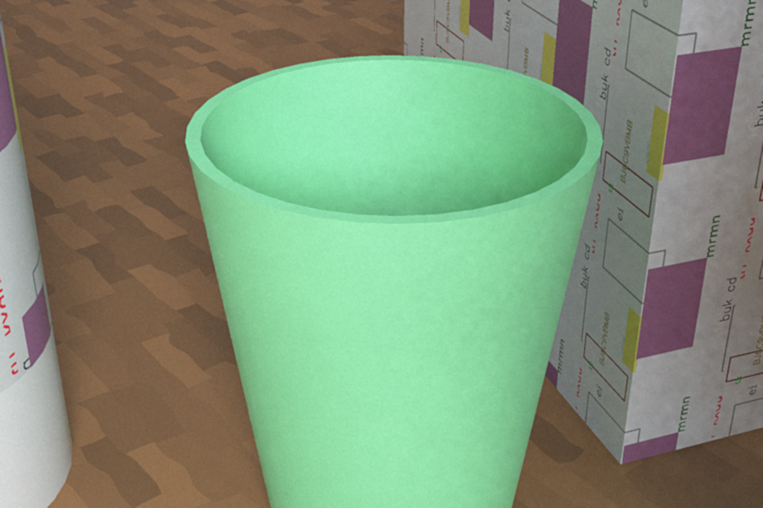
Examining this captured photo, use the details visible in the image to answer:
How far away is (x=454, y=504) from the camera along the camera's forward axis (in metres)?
0.250

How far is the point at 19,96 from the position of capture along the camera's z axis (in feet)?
1.704

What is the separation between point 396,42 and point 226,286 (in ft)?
1.211

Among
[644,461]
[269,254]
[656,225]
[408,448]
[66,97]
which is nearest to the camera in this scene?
[269,254]

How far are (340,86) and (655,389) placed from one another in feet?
0.358

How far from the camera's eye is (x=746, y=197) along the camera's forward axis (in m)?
0.269

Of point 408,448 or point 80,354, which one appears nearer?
point 408,448

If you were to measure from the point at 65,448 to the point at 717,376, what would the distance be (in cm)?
16.8

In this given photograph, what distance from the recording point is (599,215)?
0.937ft

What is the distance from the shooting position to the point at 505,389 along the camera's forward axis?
0.236m

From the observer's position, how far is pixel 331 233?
0.671ft

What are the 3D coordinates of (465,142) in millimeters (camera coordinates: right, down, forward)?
(20, -27, 276)

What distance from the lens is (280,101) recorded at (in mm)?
267

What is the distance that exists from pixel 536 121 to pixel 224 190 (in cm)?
8.1

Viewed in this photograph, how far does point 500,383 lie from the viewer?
0.767 ft

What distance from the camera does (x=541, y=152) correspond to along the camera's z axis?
26.0cm

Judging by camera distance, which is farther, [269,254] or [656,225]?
[656,225]

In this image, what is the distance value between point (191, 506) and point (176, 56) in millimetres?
326

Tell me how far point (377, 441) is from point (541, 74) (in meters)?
0.117

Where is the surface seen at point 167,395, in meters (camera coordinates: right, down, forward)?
(-0.060, 0.040, 0.325)

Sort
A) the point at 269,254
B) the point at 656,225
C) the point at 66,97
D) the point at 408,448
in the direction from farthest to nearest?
the point at 66,97 → the point at 656,225 → the point at 408,448 → the point at 269,254

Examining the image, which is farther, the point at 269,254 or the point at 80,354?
the point at 80,354

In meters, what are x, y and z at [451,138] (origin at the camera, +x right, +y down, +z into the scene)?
(0.017, -0.028, 0.277)
